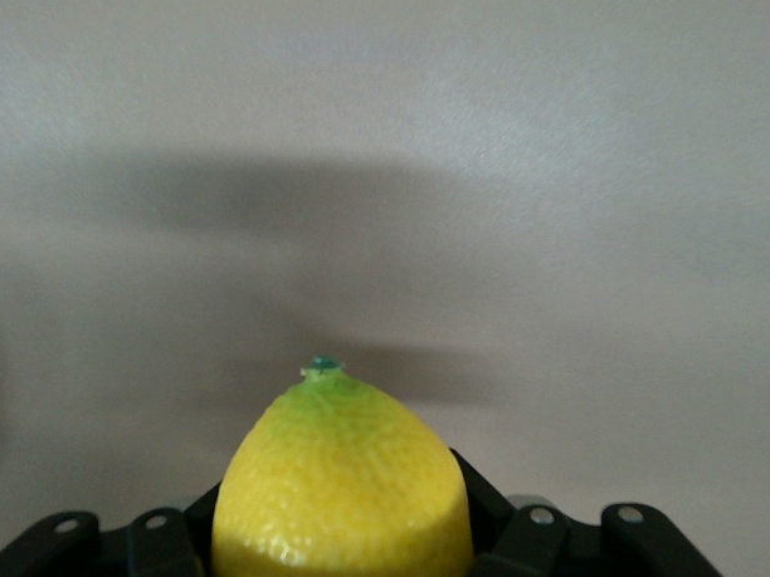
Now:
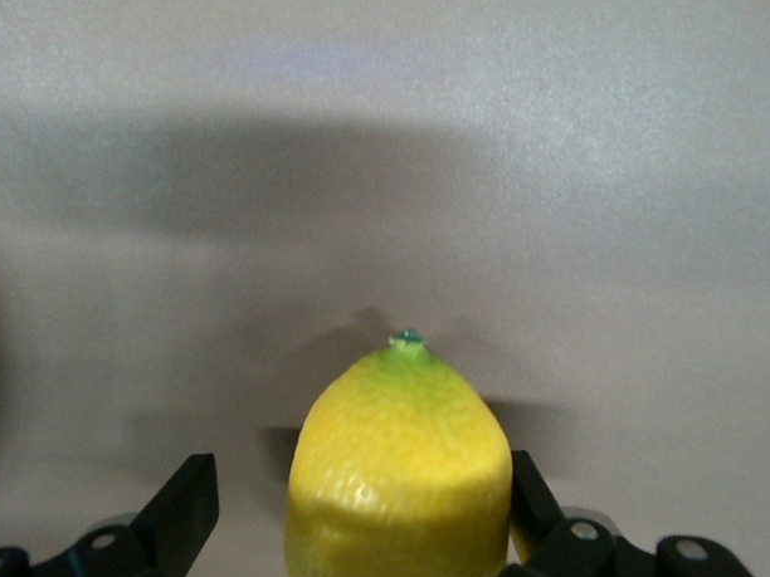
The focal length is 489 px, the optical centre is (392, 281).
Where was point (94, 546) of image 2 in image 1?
on the gripper
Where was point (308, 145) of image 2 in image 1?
[182, 258]
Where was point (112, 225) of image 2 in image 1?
[63, 306]
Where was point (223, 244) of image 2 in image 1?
[133, 317]
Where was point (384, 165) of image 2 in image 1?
[228, 269]
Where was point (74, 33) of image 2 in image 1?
[39, 194]
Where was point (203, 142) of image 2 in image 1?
[118, 256]
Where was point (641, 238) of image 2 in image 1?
[392, 311]
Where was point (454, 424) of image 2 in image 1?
moved
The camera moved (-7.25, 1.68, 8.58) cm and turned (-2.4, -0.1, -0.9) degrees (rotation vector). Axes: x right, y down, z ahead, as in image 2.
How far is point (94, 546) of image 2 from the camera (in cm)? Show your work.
In image 1: it moves with the camera, so can't triangulate
Estimated depth ≈ 10.0 cm
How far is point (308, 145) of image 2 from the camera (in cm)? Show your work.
In image 1: (182, 258)
Lens distortion: small
Without the rotation = (182, 258) rotated by (2.4, 0.1, 0.9) degrees = (183, 234)
Disparity in x = 183 − 308 = -125 px
Pixels from centre = 183 − 392 = -209 px
Depth = (focal length × move right − pixels from centre × move ahead) / disparity = (489 × (-7.25) − (-209) × 8.58) / (-125) = (-3545.25 − (-1793.22)) / (-125) = -1752.03 / (-125) = 14.0 cm
